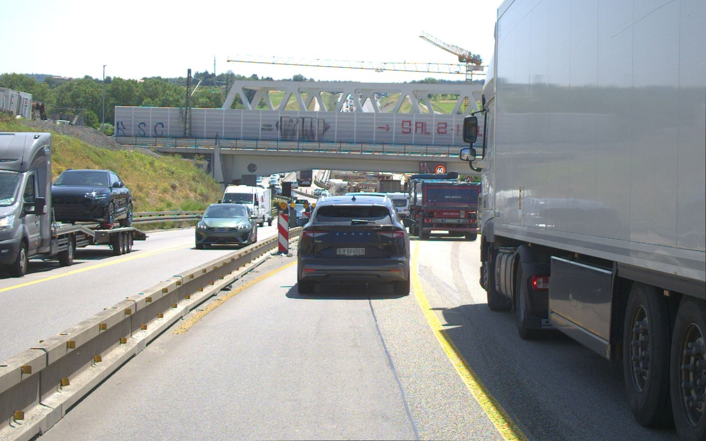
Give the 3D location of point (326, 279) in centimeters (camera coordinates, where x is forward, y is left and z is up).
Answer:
(1906, 37, -95)

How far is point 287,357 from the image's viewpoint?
12.5 m

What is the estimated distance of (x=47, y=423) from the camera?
7937 mm

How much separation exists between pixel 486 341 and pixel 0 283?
11.5m

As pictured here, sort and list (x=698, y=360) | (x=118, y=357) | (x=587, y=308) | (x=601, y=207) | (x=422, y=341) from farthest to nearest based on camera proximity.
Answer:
(x=422, y=341), (x=118, y=357), (x=587, y=308), (x=601, y=207), (x=698, y=360)

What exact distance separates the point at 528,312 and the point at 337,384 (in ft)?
13.0

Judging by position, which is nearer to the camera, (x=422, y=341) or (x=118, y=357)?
(x=118, y=357)

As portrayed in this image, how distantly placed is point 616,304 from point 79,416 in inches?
153

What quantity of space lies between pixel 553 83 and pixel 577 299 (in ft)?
7.96

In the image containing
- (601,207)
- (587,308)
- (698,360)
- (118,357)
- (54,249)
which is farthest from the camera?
(54,249)

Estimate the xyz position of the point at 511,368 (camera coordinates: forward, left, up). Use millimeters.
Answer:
(11553, -1472, -1394)

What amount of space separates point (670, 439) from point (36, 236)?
61.7ft

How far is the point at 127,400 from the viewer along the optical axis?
950cm

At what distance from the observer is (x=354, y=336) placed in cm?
1426

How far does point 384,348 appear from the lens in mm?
13033

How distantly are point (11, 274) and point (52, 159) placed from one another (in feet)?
8.77

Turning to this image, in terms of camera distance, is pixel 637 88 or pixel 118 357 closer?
pixel 637 88

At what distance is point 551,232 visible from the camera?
12.0m

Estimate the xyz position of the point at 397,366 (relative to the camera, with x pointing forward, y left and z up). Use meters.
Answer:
(11.82, -0.44, -1.41)

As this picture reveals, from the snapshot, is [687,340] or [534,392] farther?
[534,392]

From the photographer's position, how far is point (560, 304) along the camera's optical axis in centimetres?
1278

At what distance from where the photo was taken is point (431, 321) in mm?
16117

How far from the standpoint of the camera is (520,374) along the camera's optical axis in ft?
37.0
